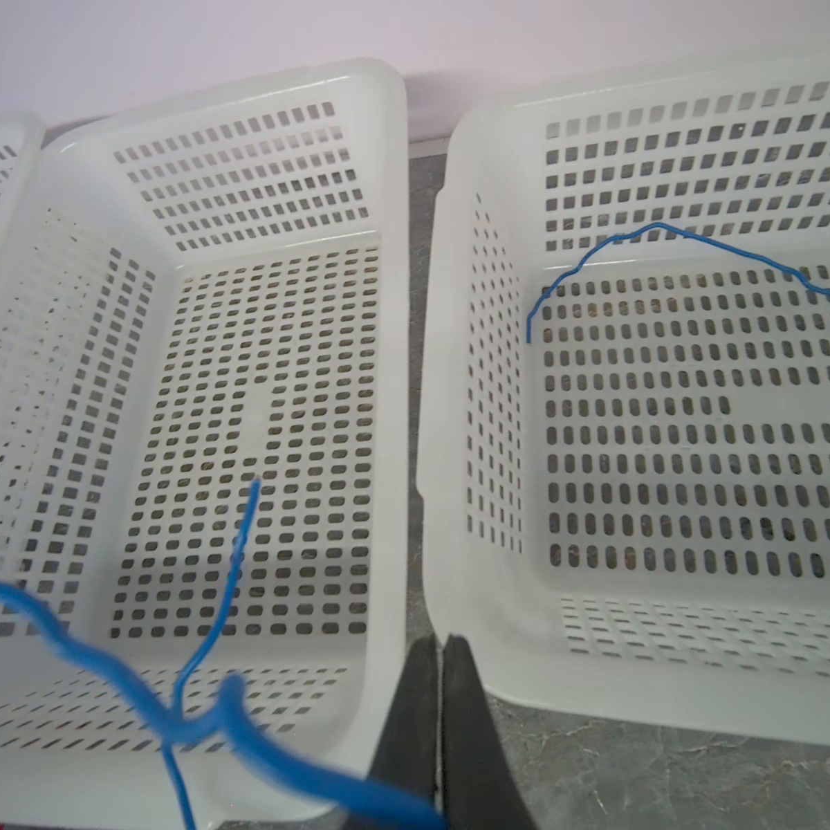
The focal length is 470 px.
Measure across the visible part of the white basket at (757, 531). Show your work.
Actual size ≈ 26.1 cm
Edges: (755, 57), (755, 734)
Apparent size = 734 - 57 = 677 px
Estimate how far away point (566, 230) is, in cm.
29.2
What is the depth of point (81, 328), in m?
0.32
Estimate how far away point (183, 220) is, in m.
0.36
